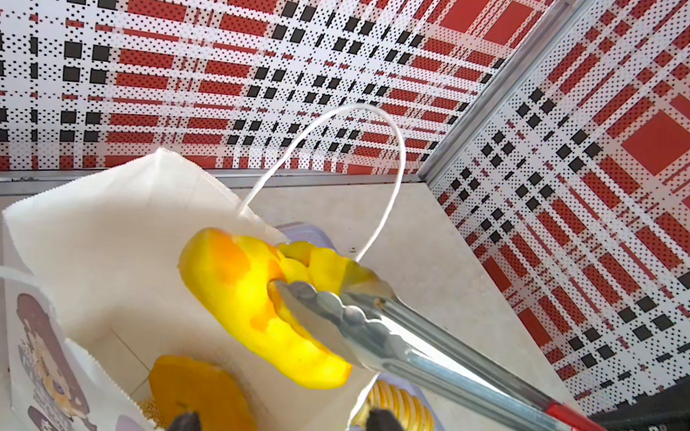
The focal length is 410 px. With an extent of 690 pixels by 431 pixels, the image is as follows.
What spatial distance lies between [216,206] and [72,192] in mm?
99

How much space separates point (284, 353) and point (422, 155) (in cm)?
81.9

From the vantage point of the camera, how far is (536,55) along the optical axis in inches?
32.86

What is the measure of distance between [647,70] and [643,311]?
0.360 metres

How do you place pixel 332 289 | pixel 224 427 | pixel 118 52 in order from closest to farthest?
1. pixel 332 289
2. pixel 224 427
3. pixel 118 52

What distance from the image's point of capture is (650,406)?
27.9 centimetres

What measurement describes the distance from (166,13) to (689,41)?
0.750 meters

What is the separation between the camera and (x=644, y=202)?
0.749m

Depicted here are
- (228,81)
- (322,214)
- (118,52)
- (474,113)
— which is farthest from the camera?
(474,113)

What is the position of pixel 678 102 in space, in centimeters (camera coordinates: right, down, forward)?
(49.3, -16.3, 70.7)

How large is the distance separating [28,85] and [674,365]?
996mm

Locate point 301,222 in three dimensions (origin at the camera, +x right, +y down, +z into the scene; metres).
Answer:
(-0.077, 0.011, 0.696)

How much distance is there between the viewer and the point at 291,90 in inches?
26.24

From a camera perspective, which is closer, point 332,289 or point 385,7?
point 332,289

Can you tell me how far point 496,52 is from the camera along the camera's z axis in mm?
825

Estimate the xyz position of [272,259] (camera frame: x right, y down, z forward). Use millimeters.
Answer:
(-39, 22, 216)

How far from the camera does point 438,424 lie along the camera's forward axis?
594 millimetres

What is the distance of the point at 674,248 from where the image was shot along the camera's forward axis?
725mm

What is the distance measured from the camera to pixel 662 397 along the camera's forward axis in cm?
28.2

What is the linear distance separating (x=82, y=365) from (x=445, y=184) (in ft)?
2.995

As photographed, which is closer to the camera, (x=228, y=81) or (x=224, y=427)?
(x=224, y=427)

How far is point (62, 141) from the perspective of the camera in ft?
1.734

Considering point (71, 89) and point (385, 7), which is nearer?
point (71, 89)
